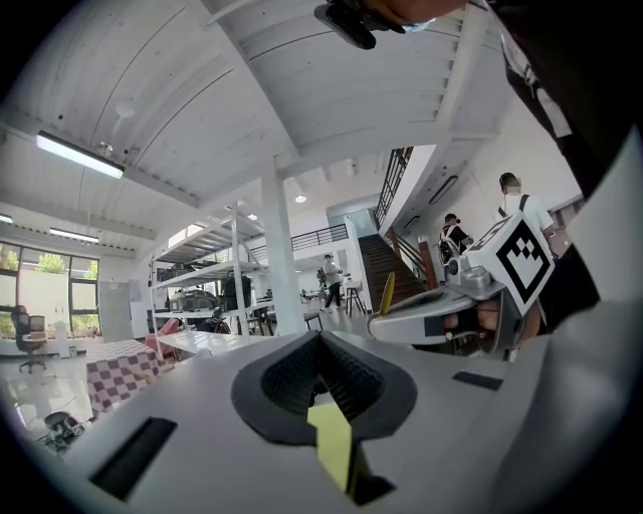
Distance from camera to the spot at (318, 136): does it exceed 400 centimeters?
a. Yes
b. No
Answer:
b. No
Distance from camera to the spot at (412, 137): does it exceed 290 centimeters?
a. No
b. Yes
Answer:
a. No
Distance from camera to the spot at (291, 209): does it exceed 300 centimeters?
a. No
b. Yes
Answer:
b. Yes
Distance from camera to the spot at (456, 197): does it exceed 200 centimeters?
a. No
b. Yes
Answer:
b. Yes
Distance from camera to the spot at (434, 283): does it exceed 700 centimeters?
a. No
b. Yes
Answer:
a. No
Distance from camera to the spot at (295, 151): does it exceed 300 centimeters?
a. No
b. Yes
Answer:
a. No
